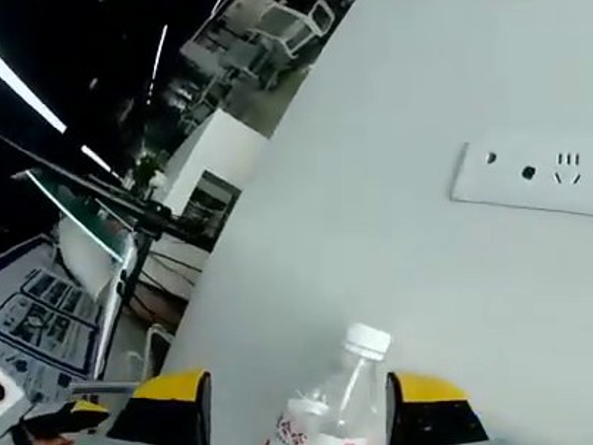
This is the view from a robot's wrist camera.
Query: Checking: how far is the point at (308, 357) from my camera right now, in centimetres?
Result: Somewhere near 25.4 centimetres.
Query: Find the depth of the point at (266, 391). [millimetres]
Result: Maybe 273 millimetres.
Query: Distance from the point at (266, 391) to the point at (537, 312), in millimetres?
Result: Best guess: 249 millimetres.
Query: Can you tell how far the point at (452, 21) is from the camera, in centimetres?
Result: The camera is 29.9 centimetres from the point at (452, 21).
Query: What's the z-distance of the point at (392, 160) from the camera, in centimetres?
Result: About 28.7 centimetres from the camera.
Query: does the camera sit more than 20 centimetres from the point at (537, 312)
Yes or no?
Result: no
